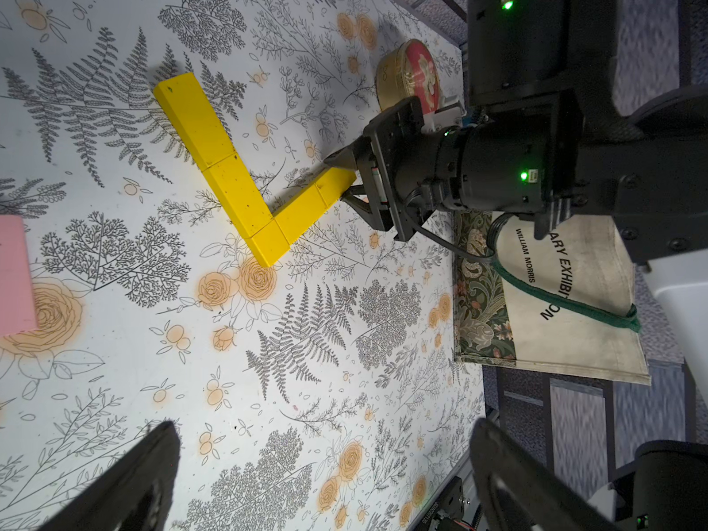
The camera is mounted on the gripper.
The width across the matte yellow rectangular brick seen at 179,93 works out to 31mm.
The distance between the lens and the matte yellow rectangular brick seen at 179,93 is 216mm.
